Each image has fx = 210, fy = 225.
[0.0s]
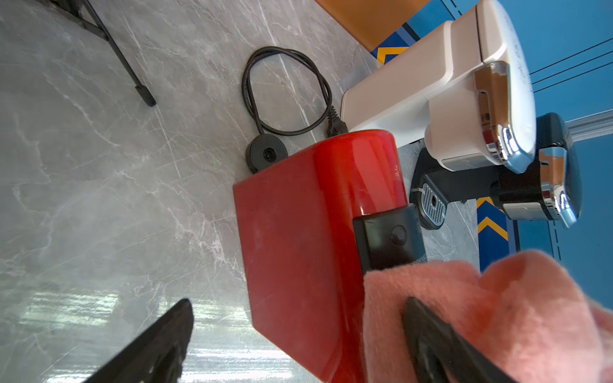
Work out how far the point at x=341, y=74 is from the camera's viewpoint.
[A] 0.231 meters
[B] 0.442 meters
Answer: B
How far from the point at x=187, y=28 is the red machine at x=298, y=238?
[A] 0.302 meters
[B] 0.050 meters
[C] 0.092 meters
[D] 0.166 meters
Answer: A
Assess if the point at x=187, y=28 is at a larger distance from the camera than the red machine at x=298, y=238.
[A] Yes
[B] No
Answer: A
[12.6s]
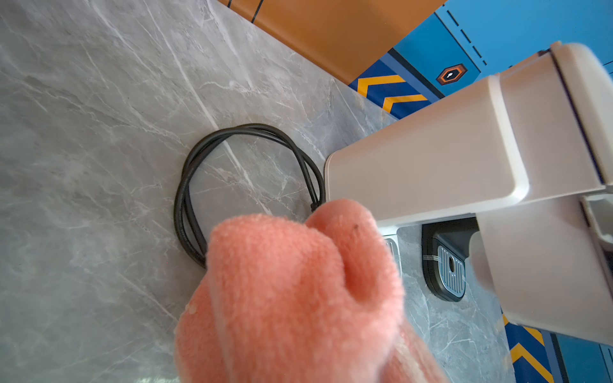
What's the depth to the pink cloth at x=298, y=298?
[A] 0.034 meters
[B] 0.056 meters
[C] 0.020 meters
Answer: B
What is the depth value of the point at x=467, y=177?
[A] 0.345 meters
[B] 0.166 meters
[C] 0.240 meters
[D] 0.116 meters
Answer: B
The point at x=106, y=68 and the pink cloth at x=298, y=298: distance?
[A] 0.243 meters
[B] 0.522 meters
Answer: A
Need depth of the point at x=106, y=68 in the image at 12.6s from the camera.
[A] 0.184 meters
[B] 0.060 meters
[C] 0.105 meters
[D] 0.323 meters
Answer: A
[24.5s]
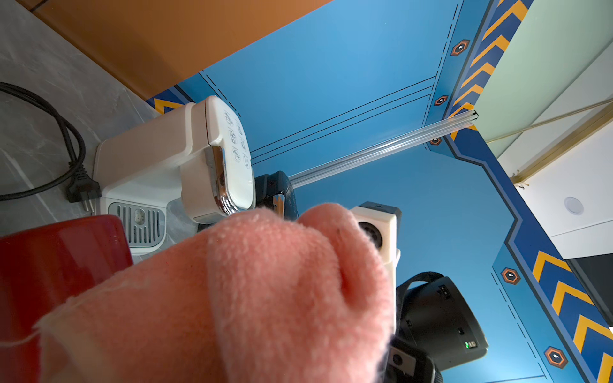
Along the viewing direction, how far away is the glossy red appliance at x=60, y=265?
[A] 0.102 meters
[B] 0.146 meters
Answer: B
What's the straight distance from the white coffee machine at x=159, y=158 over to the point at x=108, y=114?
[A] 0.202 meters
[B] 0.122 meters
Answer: A
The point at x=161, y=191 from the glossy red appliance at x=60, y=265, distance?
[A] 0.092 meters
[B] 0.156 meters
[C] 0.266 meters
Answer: C
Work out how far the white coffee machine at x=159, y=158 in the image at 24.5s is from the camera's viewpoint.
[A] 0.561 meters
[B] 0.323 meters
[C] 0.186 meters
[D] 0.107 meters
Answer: B
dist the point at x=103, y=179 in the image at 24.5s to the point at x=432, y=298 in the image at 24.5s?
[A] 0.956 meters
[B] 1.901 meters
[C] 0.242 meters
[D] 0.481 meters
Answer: D
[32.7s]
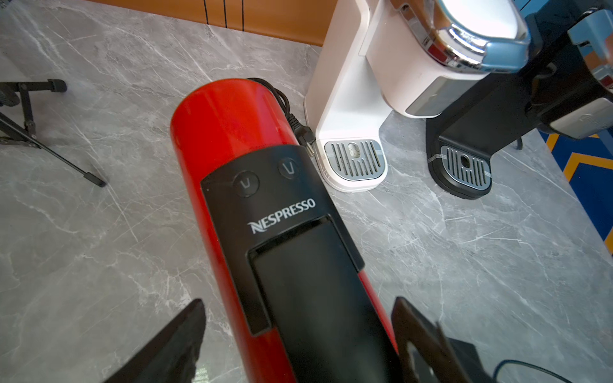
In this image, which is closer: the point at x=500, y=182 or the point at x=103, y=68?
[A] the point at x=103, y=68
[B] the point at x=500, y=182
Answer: A
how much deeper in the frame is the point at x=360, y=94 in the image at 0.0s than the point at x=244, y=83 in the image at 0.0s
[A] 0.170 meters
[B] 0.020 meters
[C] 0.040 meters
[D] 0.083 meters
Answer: D
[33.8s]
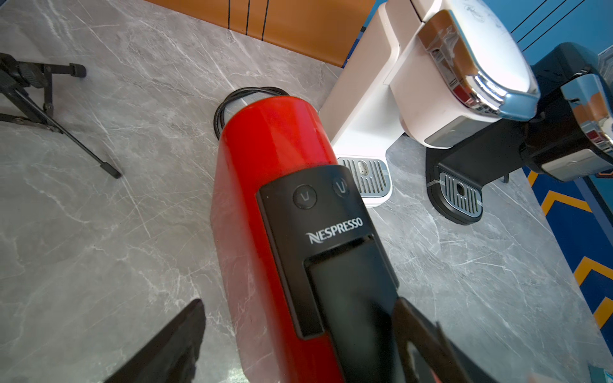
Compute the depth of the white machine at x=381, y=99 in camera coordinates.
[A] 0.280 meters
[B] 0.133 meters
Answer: A
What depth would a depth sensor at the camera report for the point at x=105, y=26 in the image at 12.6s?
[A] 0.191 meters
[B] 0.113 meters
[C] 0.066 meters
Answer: A
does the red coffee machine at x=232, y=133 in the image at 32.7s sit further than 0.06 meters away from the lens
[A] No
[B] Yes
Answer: B
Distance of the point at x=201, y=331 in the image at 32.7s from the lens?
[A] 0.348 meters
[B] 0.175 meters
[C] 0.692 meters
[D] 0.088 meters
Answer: D
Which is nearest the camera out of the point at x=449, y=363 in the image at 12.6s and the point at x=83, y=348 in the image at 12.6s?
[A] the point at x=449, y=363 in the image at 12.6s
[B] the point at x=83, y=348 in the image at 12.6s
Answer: B
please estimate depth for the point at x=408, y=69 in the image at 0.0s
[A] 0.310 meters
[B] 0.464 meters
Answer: A
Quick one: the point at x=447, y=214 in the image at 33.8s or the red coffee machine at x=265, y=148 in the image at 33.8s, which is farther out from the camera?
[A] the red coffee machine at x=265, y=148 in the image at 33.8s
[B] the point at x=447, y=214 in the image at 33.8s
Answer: B
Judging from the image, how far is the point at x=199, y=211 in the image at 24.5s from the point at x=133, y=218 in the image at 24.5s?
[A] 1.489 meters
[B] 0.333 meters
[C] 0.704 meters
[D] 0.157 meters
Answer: D
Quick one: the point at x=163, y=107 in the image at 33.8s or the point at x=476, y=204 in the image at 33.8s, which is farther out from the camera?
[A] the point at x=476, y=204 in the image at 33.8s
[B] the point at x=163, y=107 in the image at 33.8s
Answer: A
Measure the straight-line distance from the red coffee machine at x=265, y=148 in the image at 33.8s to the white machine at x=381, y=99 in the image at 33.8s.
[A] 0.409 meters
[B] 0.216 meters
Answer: B
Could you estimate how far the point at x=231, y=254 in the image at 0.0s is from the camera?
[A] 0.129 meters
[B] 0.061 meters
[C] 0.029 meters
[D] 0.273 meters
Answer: D
